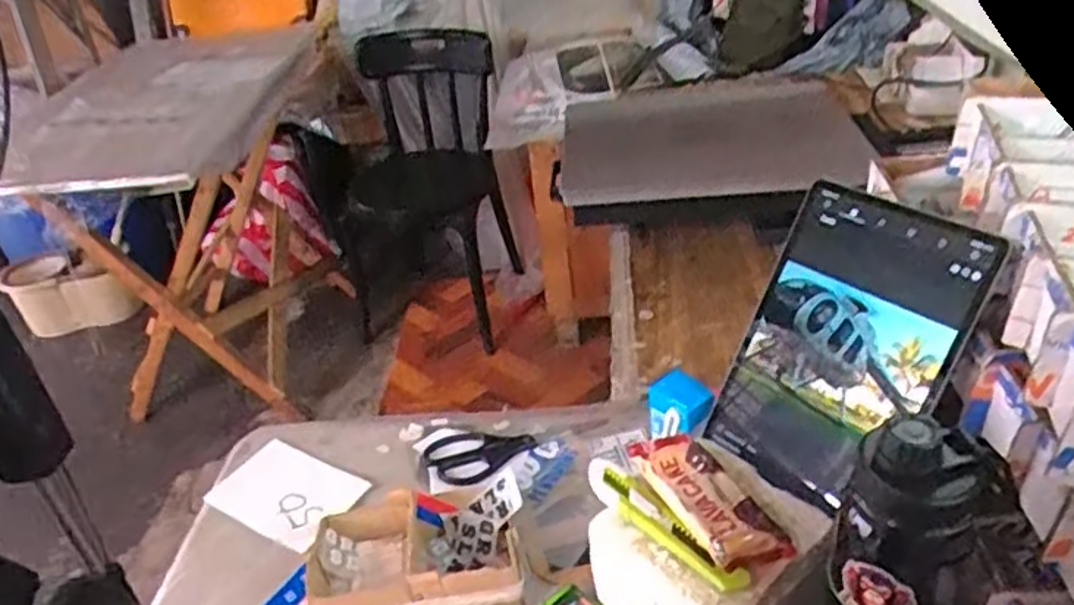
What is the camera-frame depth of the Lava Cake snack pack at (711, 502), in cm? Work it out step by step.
Edges: (648, 441), (766, 563)
True size parallel to the image plane ~ 13.0 cm
Size in pixels = sqrt((766 - 648)**2 + (563 - 441)**2) = 170 px
Focal length ~ 820 px
Depth = focal length * true size / size in pixels = 820 * 13.0 / 170 = 62.7 cm
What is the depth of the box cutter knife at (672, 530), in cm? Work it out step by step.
Edges: (600, 472), (739, 590)
True size parallel to the image plane ~ 13.7 cm
Size in pixels = sqrt((739 - 600)**2 + (590 - 472)**2) = 182 px
Depth = focal length * true size / size in pixels = 820 * 13.7 / 182 = 61.7 cm
